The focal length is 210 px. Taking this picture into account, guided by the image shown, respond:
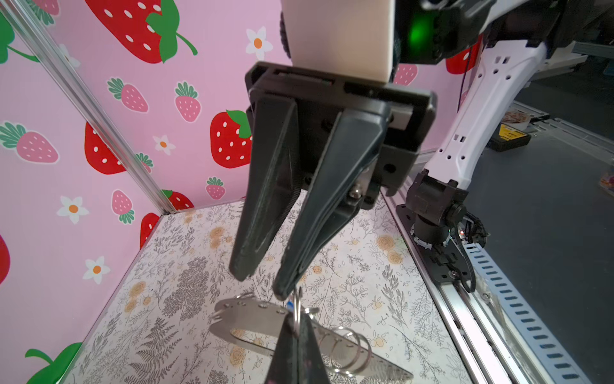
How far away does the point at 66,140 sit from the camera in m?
0.525

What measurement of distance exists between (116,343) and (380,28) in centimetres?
64.3

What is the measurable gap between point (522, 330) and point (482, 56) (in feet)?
1.278

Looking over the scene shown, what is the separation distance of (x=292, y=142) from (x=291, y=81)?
28 millimetres

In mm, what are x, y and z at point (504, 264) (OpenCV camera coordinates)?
(386, 108, 399)

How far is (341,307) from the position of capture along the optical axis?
0.404 m

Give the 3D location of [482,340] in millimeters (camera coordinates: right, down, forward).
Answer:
(283, 198, 327)

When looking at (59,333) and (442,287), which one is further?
(59,333)

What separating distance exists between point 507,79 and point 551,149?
47.9 centimetres

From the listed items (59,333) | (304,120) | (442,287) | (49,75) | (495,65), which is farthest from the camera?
(49,75)

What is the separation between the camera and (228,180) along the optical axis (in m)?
0.735

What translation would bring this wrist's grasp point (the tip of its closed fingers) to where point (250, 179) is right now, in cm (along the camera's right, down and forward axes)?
(-2.0, -6.0, 0.2)

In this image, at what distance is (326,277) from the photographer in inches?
17.81

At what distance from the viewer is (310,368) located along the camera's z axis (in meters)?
0.065

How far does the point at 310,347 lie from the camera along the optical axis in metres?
0.073

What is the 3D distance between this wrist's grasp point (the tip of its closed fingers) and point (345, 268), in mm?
386

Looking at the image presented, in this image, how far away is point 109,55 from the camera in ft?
1.680

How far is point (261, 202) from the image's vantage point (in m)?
0.093

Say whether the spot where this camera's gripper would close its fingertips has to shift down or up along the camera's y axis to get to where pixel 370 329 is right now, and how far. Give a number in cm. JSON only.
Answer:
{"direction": "down", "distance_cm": 15.3}

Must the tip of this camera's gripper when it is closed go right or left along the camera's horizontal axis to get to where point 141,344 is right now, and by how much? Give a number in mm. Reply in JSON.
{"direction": "left", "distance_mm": 316}

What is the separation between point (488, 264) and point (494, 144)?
15.51 inches

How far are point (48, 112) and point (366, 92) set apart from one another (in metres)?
0.738

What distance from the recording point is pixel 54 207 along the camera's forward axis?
47.7 cm

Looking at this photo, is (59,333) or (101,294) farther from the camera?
(101,294)

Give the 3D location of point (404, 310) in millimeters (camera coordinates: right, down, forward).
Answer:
(189, 179, 379)

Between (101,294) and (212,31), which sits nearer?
(212,31)

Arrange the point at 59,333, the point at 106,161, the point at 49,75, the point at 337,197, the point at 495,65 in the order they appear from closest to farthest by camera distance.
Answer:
1. the point at 337,197
2. the point at 495,65
3. the point at 59,333
4. the point at 49,75
5. the point at 106,161
